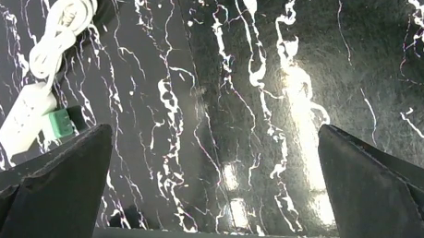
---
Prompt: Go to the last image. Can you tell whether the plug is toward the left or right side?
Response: left

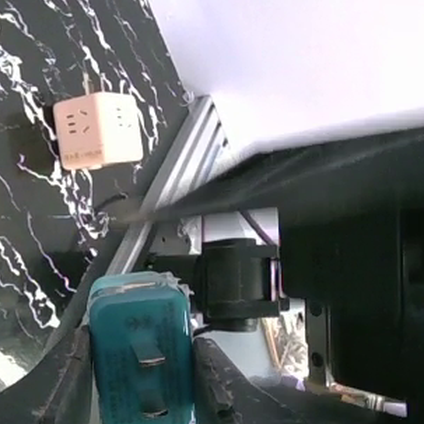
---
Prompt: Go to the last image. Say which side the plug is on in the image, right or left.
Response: left

